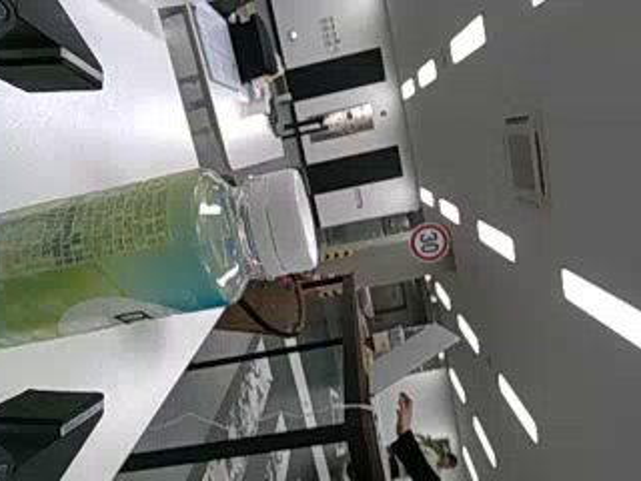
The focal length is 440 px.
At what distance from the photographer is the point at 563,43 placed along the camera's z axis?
3.130 metres

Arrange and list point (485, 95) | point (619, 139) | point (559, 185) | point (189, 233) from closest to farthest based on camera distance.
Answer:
point (189, 233) < point (619, 139) < point (559, 185) < point (485, 95)

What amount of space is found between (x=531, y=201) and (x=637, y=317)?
158.0 centimetres

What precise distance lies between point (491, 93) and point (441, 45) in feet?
6.584

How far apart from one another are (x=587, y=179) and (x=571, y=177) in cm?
21.2

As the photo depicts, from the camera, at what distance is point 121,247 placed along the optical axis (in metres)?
0.153

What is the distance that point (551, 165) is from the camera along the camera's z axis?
144.98 inches

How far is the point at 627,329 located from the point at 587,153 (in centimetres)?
124.3

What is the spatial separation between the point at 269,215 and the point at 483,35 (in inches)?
208.44

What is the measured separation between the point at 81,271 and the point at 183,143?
46.7 centimetres

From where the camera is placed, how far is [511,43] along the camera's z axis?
3.978m

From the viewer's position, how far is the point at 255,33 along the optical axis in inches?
59.66

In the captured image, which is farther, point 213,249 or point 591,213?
point 591,213

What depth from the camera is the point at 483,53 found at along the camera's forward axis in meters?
4.741

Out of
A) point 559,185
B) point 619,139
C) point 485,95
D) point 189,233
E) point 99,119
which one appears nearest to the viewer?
point 189,233

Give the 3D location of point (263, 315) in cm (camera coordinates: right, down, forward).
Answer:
(-20.6, 26.8, 155.0)

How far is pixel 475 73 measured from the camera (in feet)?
16.706

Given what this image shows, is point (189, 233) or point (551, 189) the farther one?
point (551, 189)

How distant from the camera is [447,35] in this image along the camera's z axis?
593.2 centimetres

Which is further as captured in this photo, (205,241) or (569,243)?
(569,243)

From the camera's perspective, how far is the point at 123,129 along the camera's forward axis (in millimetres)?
441

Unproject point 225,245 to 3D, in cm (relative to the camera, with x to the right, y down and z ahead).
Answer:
(-3.4, 0.2, 15.4)

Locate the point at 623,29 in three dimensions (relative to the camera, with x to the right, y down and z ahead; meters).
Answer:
(1.722, -1.203, 2.495)
